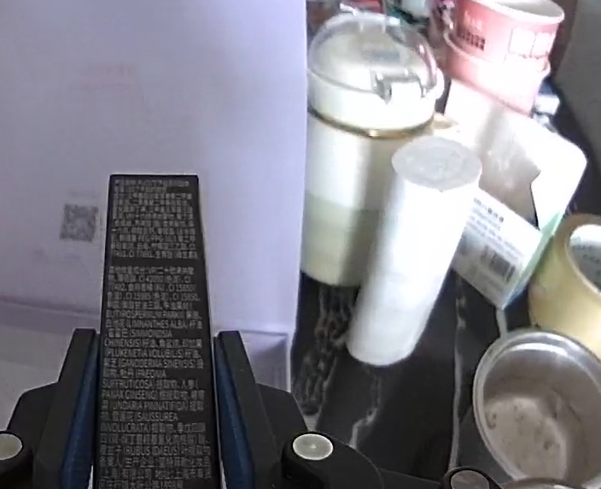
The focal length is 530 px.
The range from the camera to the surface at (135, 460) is 9.2 cm.
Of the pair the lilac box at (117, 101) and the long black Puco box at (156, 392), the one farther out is the lilac box.
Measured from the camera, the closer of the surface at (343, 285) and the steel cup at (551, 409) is the steel cup at (551, 409).
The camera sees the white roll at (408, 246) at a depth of 25.3 cm.
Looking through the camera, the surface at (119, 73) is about 26.5 cm away.
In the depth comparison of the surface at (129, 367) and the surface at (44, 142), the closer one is the surface at (129, 367).
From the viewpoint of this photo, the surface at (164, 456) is 9.3 cm away.
